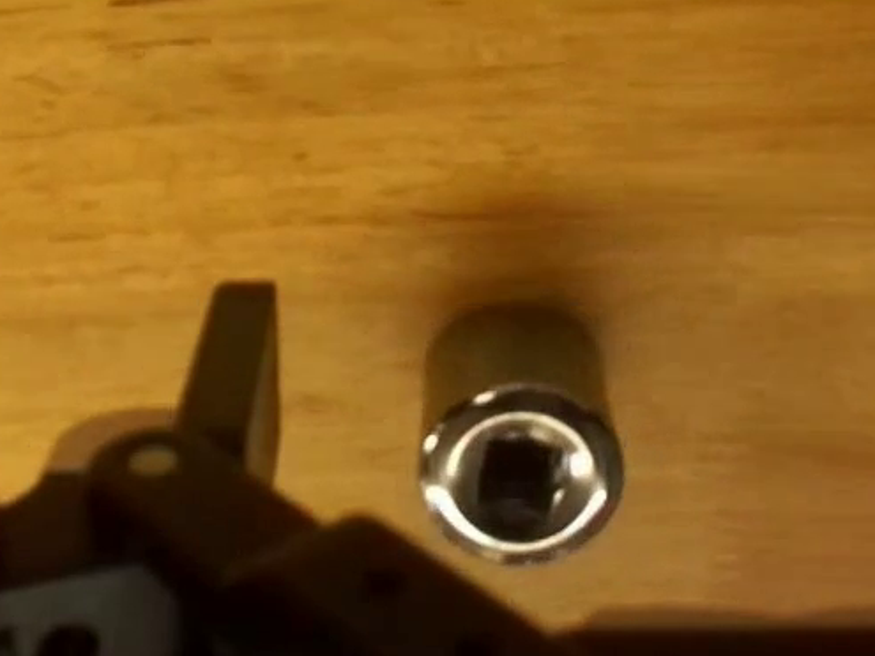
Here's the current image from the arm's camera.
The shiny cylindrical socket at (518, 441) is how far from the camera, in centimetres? The distance between the lens and the shiny cylindrical socket at (518, 441) is 16.8 centimetres.
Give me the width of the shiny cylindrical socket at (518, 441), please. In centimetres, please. Edge to edge, the shiny cylindrical socket at (518, 441) spans 2.5 centimetres.
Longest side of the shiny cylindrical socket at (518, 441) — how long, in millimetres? A ruler laid along the shiny cylindrical socket at (518, 441) would read about 36 millimetres.
